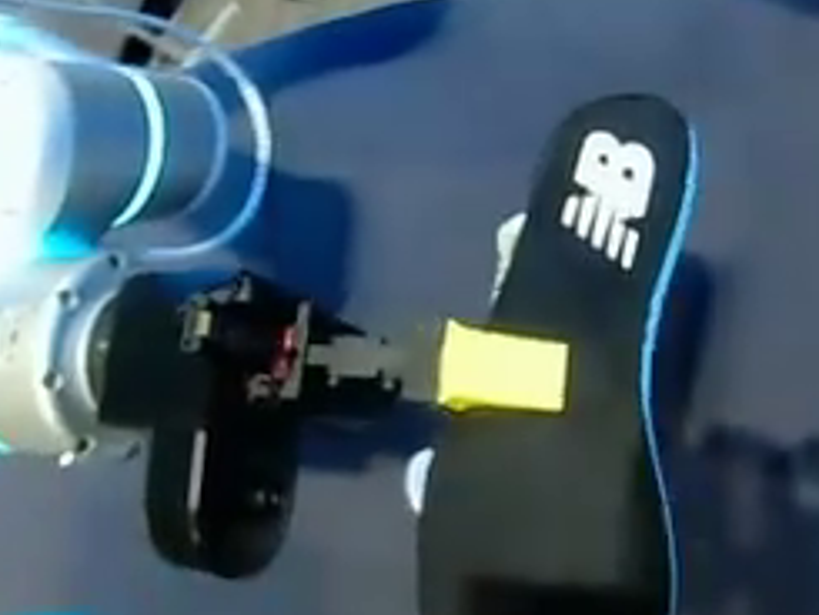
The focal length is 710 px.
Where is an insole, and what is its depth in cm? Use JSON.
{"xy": [559, 466], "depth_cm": 22.5}
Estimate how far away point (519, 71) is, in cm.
52.4
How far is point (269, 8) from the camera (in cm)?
179.4
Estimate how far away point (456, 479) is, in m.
0.240
